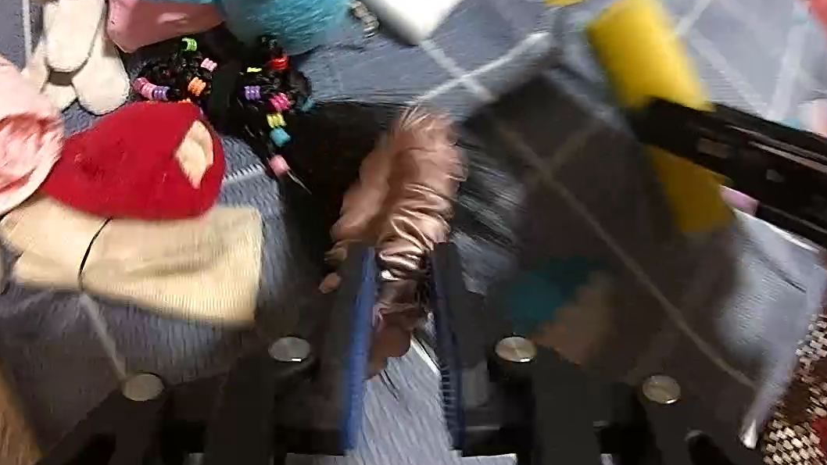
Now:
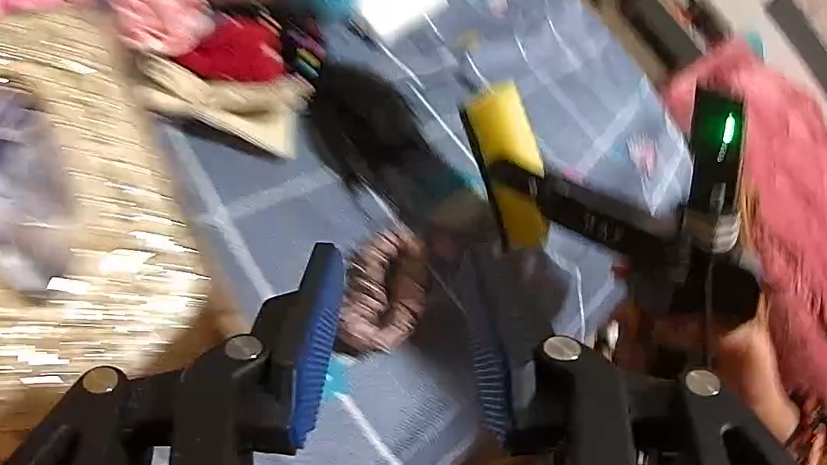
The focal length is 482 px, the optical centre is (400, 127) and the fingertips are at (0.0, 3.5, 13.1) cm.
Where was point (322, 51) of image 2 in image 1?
[289, 100]
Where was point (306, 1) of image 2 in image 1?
[249, 23]
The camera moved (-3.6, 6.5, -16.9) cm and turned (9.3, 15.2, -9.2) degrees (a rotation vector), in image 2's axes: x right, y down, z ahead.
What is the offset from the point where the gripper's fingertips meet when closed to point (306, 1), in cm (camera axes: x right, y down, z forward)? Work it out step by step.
Match in image 1: (249, 23)
Lens distortion: small
Without the rotation = (249, 23) rotated by (-9.3, -15.2, 9.2) degrees = (114, 59)
Shift in x = 114 - 306 = -192 px
Pixels from centre = 114 - 400 = -286 px
Depth = (focal length * move right - pixels from centre * move ahead) / shift = (482 * (-3.6) - (-286) * (-16.9)) / (-192) = (-1735.2 - 4833.4) / (-192) = -6568.6 / (-192) = 34.2 cm
Right of the camera ≈ -7.0 cm
Down from the camera ≈ -9.3 cm
Offset = (right, down, depth) - fingertips = (-7.0, -9.3, 34.2) - (0.0, 3.5, 13.1) = (-7.0, -12.8, 21.1) cm
Between the fingers? no
